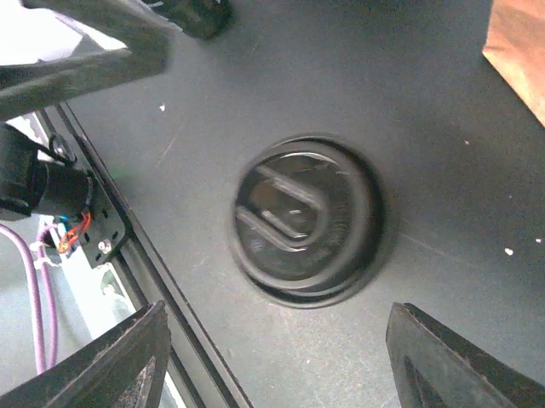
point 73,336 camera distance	39.8 cm
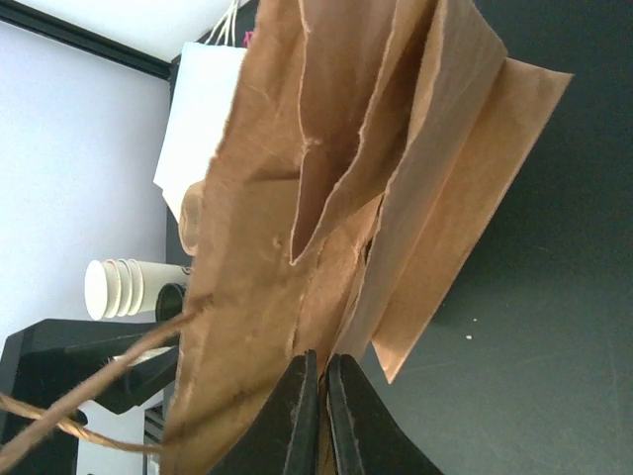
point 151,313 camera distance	70.3 cm
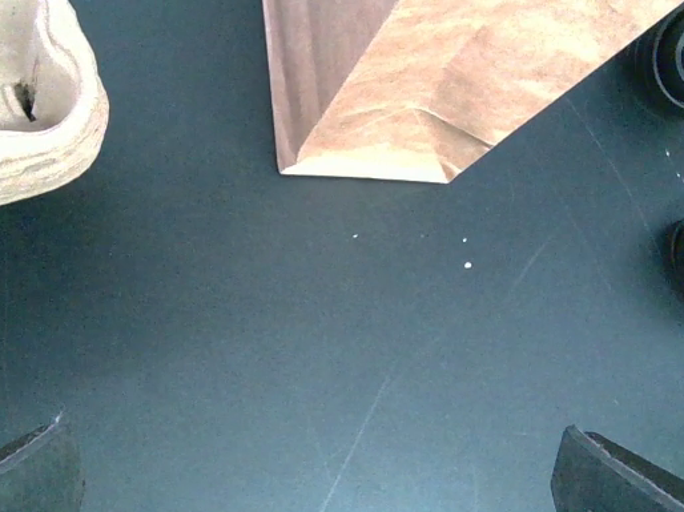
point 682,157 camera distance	46.5 cm
